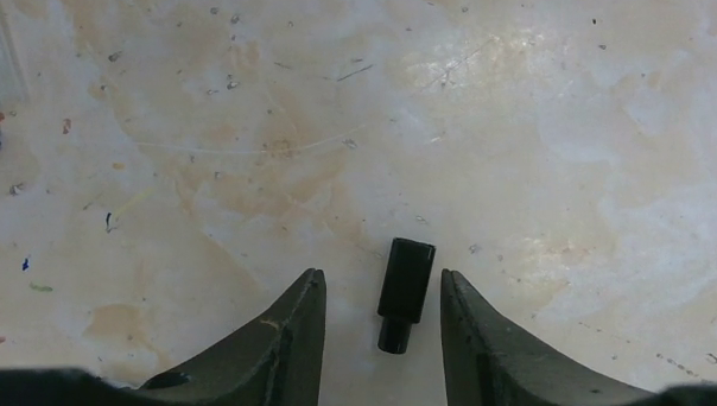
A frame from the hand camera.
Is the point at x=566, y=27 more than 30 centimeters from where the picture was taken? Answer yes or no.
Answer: No.
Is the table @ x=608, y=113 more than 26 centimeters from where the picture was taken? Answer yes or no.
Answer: No.
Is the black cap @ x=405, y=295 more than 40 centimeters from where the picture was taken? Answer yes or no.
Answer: No.
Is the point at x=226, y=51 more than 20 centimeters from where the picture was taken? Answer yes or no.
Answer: No.
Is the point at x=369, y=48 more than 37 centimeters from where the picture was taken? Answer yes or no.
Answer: No.
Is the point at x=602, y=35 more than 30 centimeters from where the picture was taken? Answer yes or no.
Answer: No.
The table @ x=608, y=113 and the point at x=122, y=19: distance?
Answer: Roughly 15.7 centimeters.
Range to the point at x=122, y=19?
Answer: Roughly 17.3 centimeters.
